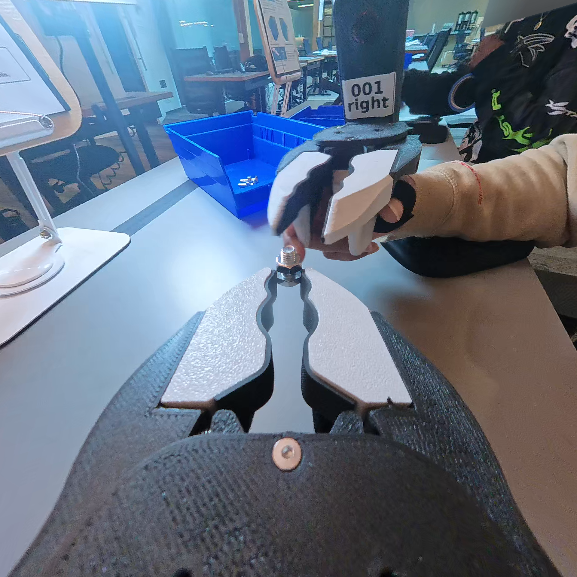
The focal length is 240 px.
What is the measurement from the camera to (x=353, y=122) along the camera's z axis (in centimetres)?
21.0

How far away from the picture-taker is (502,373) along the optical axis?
0.207 metres

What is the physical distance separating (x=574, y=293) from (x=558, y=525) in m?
0.366

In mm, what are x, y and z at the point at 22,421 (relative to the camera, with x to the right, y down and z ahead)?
(-215, 108, 196)

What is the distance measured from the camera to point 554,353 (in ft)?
0.714

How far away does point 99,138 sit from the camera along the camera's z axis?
3.740m

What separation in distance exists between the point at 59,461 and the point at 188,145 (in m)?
0.455

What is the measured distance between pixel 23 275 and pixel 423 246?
0.516m

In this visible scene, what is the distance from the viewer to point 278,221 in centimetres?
13.3

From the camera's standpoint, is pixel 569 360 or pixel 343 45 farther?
pixel 569 360

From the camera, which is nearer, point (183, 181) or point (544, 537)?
point (544, 537)

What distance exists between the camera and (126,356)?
0.235 m

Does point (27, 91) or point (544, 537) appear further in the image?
point (27, 91)

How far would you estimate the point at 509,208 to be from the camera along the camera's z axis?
10.78 inches

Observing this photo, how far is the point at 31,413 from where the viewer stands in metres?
0.200

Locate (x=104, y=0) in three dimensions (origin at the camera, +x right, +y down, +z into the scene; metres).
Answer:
(-0.315, -0.493, 0.414)

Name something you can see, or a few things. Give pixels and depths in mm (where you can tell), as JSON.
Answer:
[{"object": "bolt", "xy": [288, 254], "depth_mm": 126}, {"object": "blue bin", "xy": [218, 146]}]

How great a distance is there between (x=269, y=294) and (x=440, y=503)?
8.1 cm
